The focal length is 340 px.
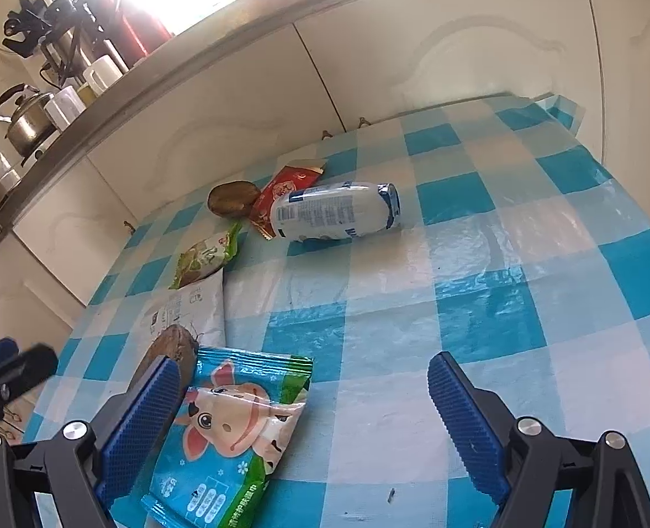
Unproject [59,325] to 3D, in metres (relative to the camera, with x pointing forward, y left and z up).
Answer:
(0.686, 0.698, -0.161)

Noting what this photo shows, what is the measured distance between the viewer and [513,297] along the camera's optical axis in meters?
0.166

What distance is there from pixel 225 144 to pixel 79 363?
345 millimetres

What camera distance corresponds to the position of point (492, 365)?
146 millimetres

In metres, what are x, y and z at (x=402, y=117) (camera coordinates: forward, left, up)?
(0.386, -0.098, 0.180)

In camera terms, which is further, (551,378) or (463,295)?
(463,295)

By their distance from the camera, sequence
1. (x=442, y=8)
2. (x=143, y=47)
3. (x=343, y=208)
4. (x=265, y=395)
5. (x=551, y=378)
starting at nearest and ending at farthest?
(x=551, y=378) → (x=265, y=395) → (x=343, y=208) → (x=442, y=8) → (x=143, y=47)

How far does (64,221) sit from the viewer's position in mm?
559

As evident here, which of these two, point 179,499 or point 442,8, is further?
point 442,8

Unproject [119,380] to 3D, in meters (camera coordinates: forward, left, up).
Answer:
(0.246, 0.178, -0.103)

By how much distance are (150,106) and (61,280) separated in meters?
0.609

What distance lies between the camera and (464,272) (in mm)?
194

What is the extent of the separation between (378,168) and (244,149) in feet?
0.727

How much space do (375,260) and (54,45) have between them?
1.011m

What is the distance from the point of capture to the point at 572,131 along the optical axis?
1.072 ft

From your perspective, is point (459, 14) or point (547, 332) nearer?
point (547, 332)

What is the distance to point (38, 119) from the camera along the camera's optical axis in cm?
62.7

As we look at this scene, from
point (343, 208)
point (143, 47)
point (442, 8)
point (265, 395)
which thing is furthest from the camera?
point (143, 47)

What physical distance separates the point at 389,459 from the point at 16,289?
2.973 ft

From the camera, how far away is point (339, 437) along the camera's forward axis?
15.1cm

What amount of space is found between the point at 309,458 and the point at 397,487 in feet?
0.154

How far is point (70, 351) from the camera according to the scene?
0.319 metres

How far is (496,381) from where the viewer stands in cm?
13.9
